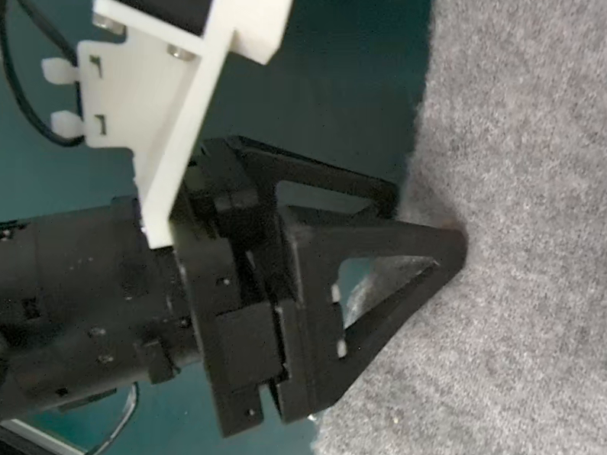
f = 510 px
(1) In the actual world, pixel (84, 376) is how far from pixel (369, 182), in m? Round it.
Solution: I get 0.12 meters.
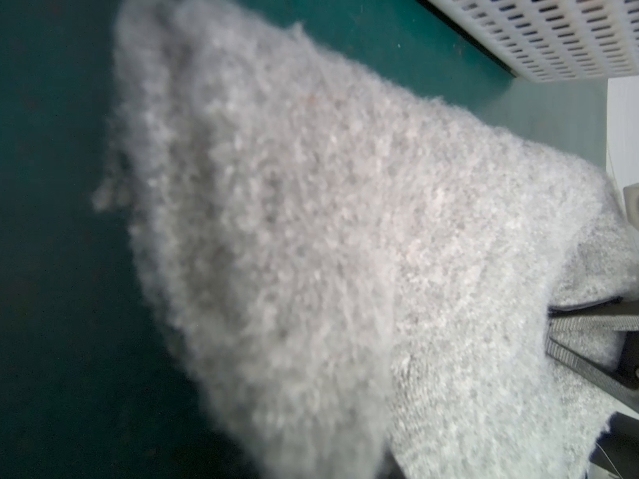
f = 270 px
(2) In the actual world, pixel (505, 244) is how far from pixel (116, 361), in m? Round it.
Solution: I get 0.15 meters.
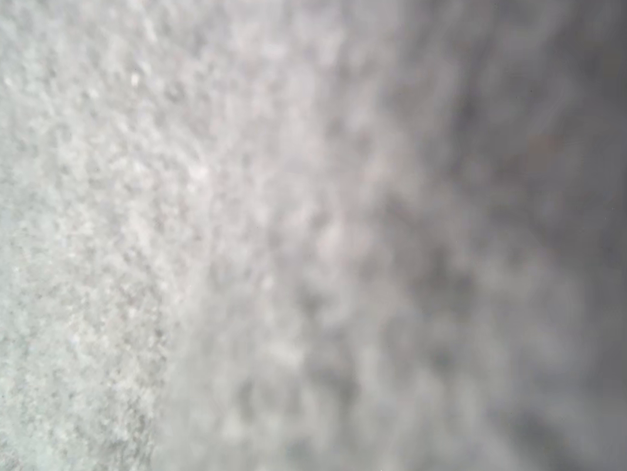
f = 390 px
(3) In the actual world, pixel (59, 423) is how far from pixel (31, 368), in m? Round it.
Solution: I get 0.02 meters.
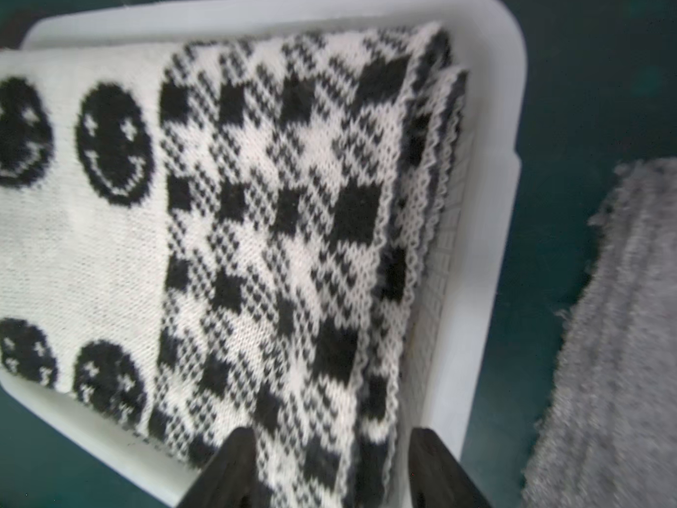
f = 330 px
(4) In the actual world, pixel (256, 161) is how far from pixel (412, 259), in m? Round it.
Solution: I get 0.08 meters.
